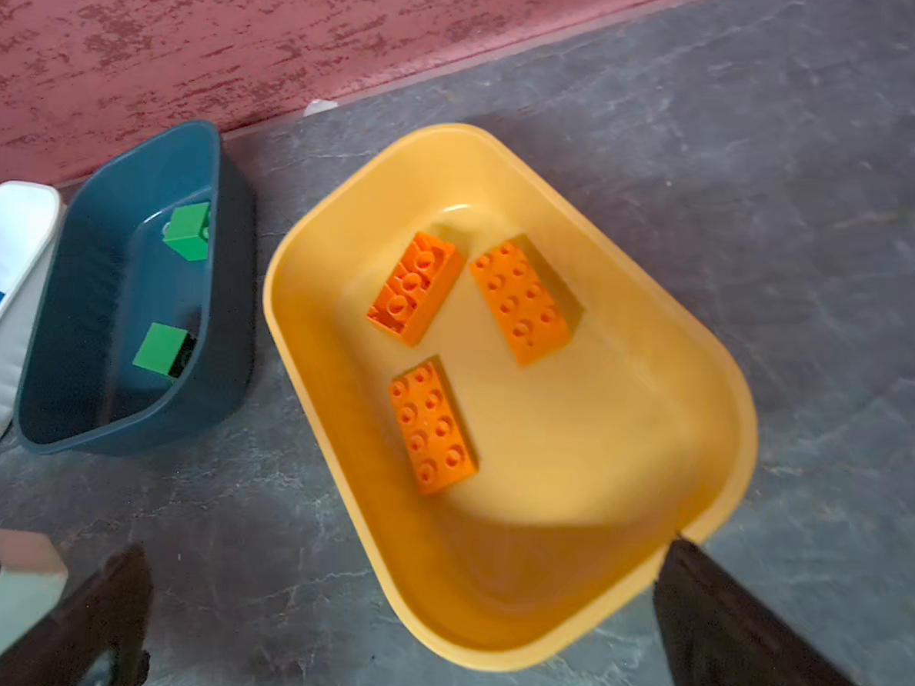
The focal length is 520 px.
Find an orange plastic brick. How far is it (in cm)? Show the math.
Position in the image: (429, 421)
Edge pixels: (404, 436), (458, 416)
Size in pixels = sqrt((458 - 404)^2 + (436 - 416)^2) = 58 px
Physical size: about 3.1 cm
Distance = focal length * physical size / size in pixels = 520 * 3.1 / 58 = 27.8 cm
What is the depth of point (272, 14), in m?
0.435
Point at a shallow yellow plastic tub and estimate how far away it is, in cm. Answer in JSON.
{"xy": [613, 434], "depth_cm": 25.9}
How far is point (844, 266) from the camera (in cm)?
25.5
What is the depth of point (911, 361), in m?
0.229
